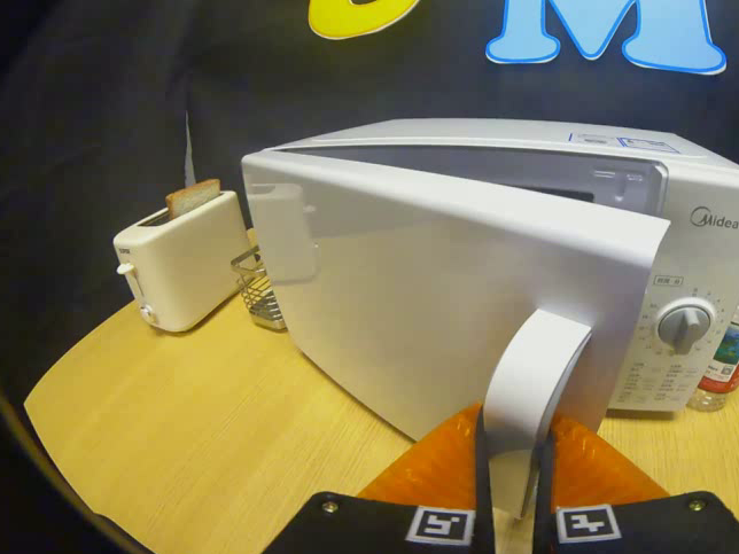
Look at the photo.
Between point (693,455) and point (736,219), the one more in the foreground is point (736,219).
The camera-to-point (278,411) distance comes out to 34.9 centimetres.
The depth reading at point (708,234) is 13.4 centimetres.
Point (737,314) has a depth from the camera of 16.2 centimetres.
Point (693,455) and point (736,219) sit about 22.2 centimetres from each other.
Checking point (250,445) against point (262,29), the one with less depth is point (250,445).
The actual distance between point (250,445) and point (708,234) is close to 40.2 centimetres.
